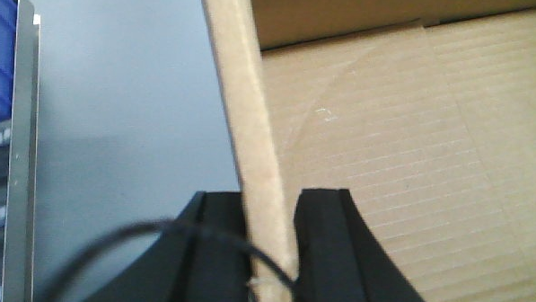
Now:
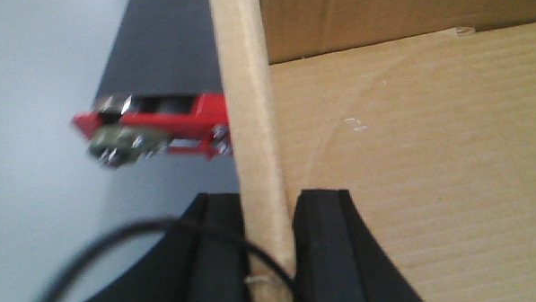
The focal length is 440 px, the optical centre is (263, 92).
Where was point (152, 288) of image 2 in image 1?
on the gripper
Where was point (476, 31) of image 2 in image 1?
[441, 21]
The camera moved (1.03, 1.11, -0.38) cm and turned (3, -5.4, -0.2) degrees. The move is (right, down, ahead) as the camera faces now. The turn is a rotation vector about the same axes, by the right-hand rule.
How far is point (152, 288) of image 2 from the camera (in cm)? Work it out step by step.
Match in image 1: it moves with the camera, so can't triangulate
Depth ≈ 7.5 cm
